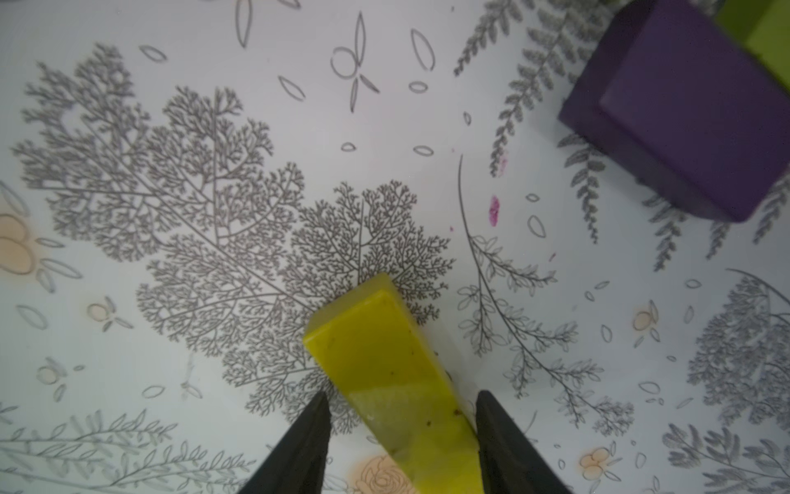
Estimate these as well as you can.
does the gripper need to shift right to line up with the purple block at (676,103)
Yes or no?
yes
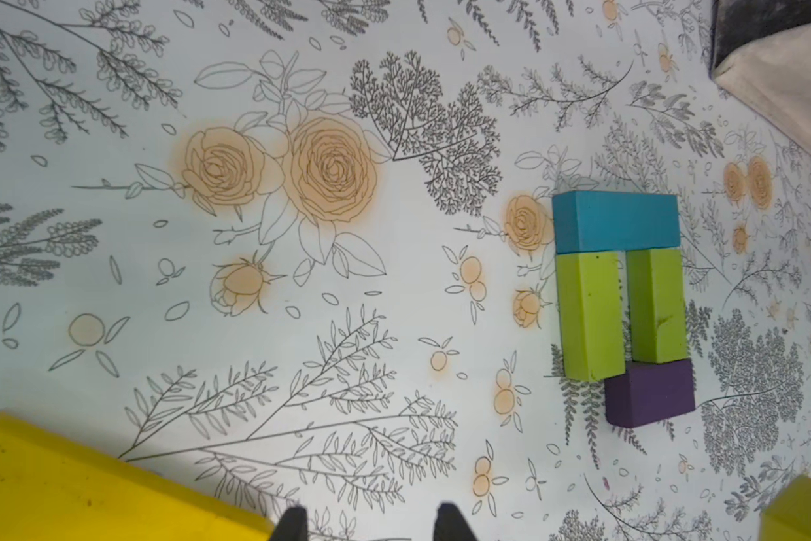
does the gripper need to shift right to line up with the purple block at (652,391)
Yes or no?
yes
